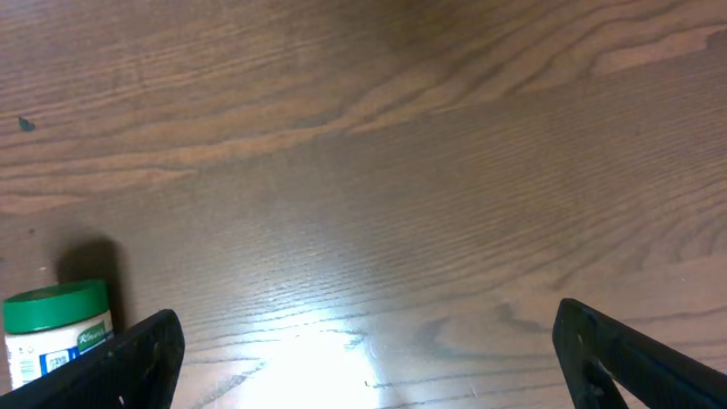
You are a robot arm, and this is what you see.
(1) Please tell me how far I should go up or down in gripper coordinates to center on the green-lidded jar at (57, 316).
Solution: Down: 0.121 m.
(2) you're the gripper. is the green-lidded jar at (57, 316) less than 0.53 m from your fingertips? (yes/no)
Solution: Yes.
